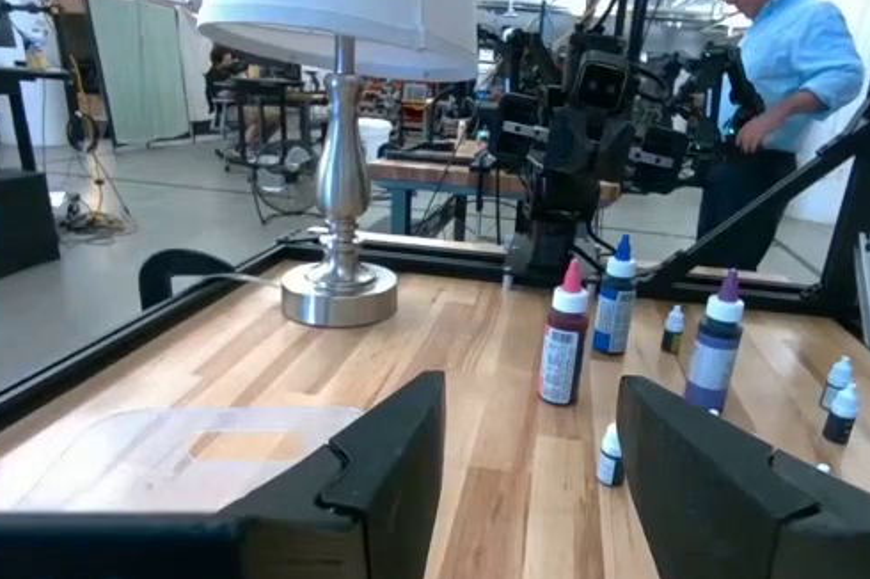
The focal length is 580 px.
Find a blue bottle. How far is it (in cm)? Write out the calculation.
Location: (618, 283)
Edges: (608, 354), (626, 236)
Size in the image = √((626 - 608)² + (354 - 236)²) = 119 px
True size ≈ 12.1 cm
Distance from the camera = focal length × true size / size in the image = 580 × 12.1 / 119 = 59.0 cm
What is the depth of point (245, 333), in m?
0.573
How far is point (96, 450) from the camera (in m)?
0.383
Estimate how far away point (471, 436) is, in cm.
43.6
